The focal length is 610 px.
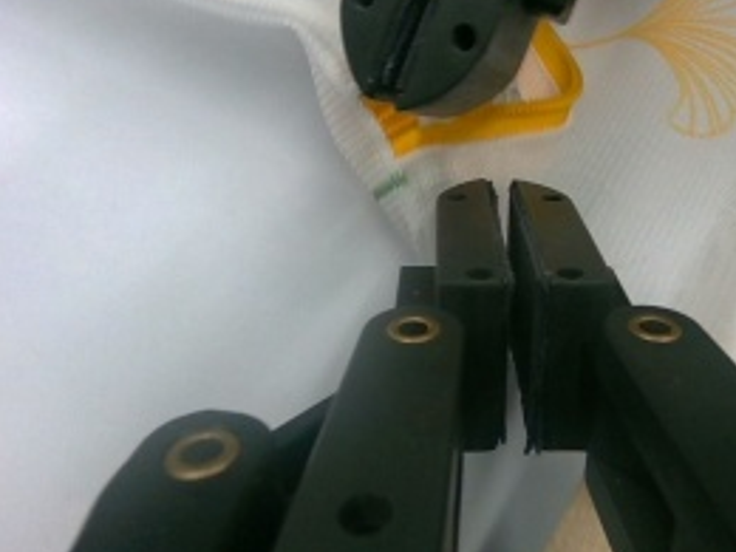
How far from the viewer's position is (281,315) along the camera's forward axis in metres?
0.107

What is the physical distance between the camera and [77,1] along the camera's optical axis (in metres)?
0.145

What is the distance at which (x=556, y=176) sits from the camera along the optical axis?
11.2 cm

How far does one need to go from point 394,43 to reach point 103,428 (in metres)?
0.072

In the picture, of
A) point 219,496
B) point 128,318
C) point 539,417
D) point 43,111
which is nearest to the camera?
point 219,496

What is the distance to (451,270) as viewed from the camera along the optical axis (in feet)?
0.200

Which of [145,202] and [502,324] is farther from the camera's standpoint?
[145,202]

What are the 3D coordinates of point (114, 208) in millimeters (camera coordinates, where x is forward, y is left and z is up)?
(119, 46, 13)

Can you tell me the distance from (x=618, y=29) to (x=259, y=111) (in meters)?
0.085

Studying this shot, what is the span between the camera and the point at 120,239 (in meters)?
0.116

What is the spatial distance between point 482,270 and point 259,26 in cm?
10.1

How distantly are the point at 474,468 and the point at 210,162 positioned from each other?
7.5cm

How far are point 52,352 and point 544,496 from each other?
0.081 m

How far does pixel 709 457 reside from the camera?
3.7 centimetres

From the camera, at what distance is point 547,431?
0.063m

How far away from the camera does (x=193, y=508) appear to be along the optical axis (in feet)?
0.137

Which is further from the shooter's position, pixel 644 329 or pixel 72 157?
pixel 72 157

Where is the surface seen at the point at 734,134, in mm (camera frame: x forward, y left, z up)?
(121, -79, 30)

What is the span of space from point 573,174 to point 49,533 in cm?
10.3

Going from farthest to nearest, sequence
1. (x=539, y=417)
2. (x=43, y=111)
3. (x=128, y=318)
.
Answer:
(x=43, y=111) > (x=128, y=318) > (x=539, y=417)

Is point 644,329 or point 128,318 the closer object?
point 644,329

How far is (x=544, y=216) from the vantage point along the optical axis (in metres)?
0.073

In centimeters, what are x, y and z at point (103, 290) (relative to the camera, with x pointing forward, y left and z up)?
(11.1, 4.4, -0.2)
